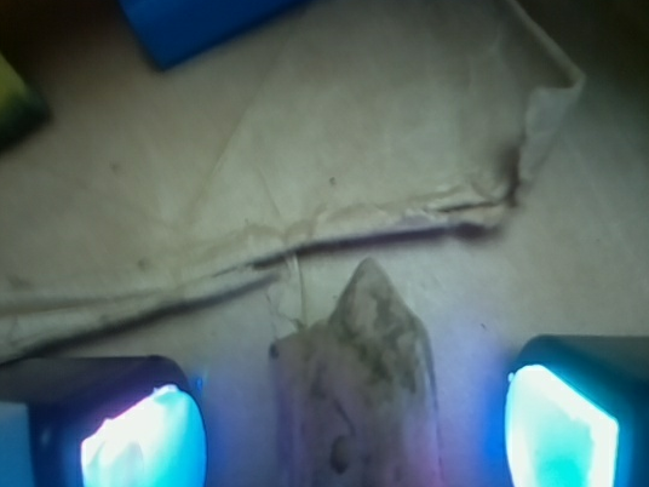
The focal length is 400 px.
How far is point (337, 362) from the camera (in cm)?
5.7
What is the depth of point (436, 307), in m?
0.062
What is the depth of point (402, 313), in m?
0.060
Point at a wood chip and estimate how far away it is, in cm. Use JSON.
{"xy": [359, 394], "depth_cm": 5.6}
